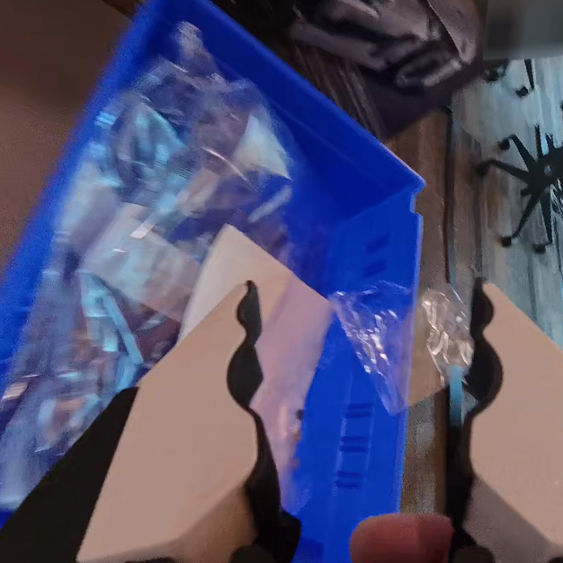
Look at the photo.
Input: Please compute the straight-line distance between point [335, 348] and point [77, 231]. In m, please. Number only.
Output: 0.192
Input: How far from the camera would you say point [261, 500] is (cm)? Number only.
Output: 7.0
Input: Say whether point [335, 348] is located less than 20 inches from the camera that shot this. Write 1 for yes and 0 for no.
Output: 1
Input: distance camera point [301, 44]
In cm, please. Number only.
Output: 36.3
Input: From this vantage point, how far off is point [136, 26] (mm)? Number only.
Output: 246
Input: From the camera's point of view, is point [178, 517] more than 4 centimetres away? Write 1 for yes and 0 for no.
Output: 1
